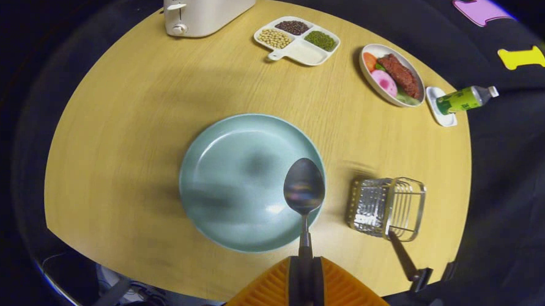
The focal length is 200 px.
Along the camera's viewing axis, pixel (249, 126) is 293 millimetres out.
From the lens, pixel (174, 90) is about 302 millimetres away.
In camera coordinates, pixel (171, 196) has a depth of 261 millimetres.
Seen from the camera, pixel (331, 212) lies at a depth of 299 millimetres.
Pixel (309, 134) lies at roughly 320 millimetres from the camera.
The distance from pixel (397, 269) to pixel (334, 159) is 323 millimetres.
